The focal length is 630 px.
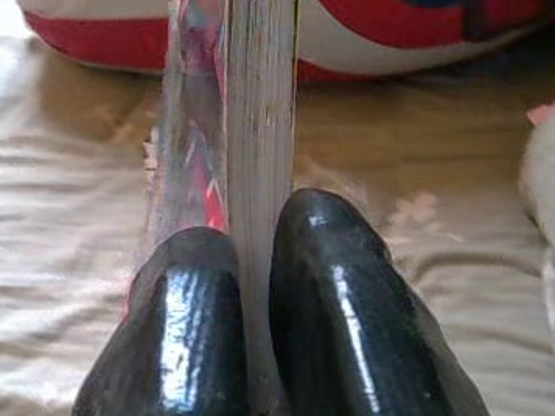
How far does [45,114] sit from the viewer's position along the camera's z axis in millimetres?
697

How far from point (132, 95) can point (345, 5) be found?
0.892ft

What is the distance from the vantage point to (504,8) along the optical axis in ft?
2.02

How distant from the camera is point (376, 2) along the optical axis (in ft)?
1.93

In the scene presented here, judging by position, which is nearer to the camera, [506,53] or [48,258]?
[48,258]

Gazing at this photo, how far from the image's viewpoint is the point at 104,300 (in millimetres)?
498

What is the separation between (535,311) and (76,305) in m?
0.36

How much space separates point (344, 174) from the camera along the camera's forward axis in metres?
0.60

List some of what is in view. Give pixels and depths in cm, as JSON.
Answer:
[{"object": "book", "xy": [240, 50], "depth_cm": 9.2}]

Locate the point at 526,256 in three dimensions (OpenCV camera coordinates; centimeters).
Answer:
(20.4, 4.1, 52.4)

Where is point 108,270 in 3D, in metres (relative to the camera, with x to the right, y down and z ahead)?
(-0.148, 0.055, 0.523)

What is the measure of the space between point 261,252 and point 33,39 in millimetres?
830

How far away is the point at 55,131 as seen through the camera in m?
0.68

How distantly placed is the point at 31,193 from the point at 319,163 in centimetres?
28.5

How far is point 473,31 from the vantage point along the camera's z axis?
623mm

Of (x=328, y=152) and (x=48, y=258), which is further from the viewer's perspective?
(x=328, y=152)

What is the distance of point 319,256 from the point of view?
0.07 metres

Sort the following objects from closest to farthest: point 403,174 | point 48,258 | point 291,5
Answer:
point 291,5 → point 48,258 → point 403,174
